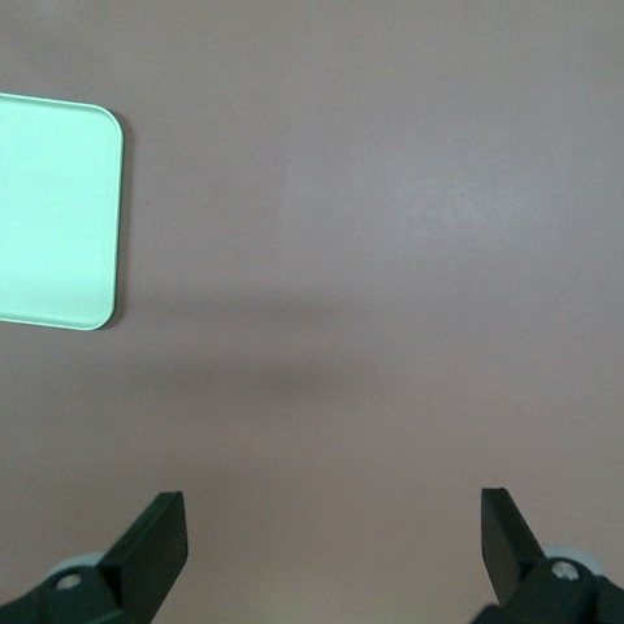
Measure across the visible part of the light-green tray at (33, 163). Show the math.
Real span ≈ 26.5 cm
Edge pixels: (25, 321), (36, 99)
Span in pixels = √((36 - 25)² + (321 - 99)²) = 222 px
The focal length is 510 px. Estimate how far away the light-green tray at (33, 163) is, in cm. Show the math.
Distance from the camera = focal length × real span / span in pixels = 510 × 26.5 / 222 = 60.9 cm
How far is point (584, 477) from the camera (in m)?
0.647
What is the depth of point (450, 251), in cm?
60.8
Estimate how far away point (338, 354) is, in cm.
62.5
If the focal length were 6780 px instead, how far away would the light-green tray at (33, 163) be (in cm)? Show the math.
Distance from the camera = focal length × real span / span in pixels = 6780 × 26.5 / 222 = 809.3 cm
